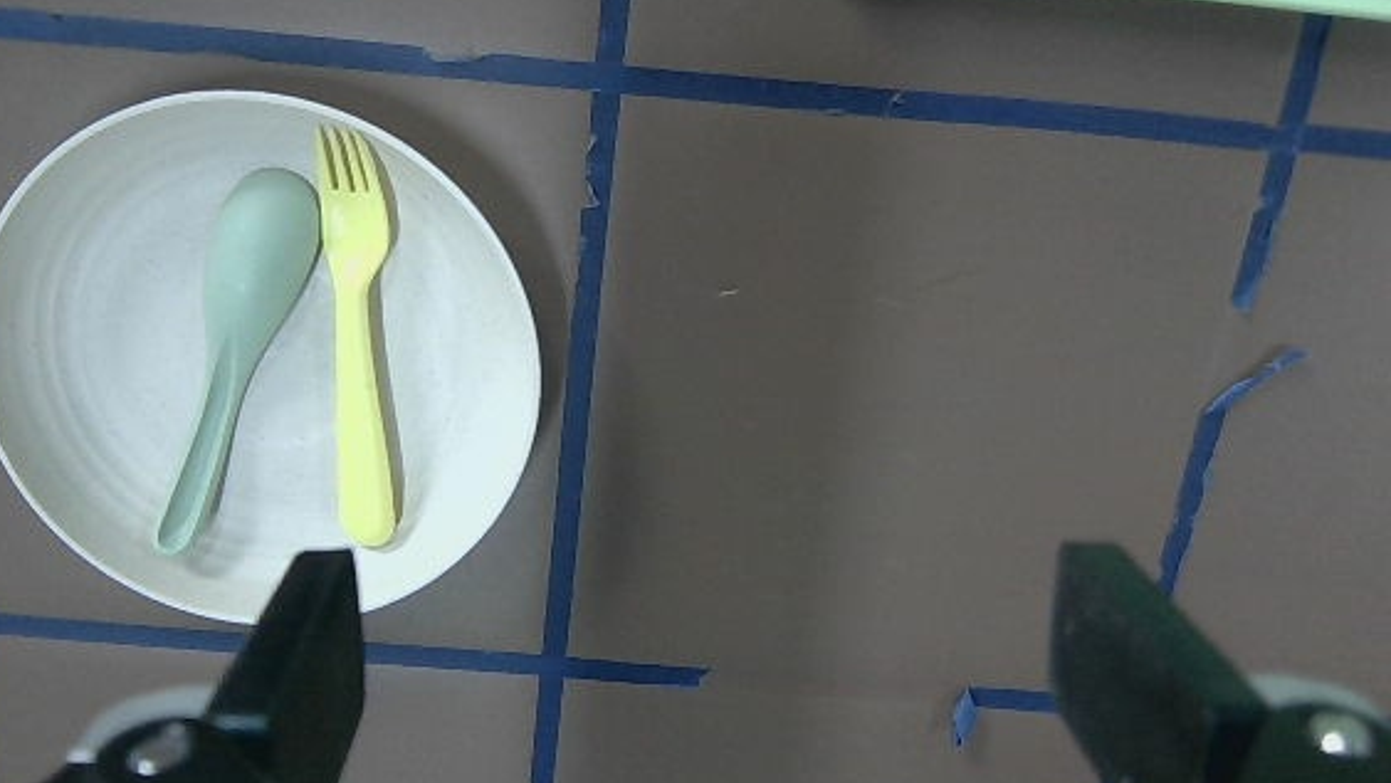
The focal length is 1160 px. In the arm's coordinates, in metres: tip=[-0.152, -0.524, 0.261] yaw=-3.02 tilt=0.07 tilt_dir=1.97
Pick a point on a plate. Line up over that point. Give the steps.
Plate: at (82, 349)
Where the gripper would land: (654, 203)
Offset right in the picture ~ -0.207 m
Offset up in the picture ~ -0.048 m
Picture right, in the arm's axes = (cos(yaw), sin(yaw)) = (cos(-3.02), sin(-3.02)) = (-0.993, -0.121)
Picture up, in the arm's axes = (-sin(yaw), cos(yaw)) = (0.121, -0.993)
Move = offset right * picture right + offset up * picture up = -0.207 * (-0.993, -0.121) + (-0.048) * (0.121, -0.993) = (0.200, 0.073) m
New position = tip + move = (-0.152, -0.524) + (0.200, 0.073) = (0.048, -0.451) m
Distance to move = sqrt(0.200**2 + 0.073**2) = 0.213 m
Lined up already (within 0.02 m)? 0.213 >= 0.02, so no
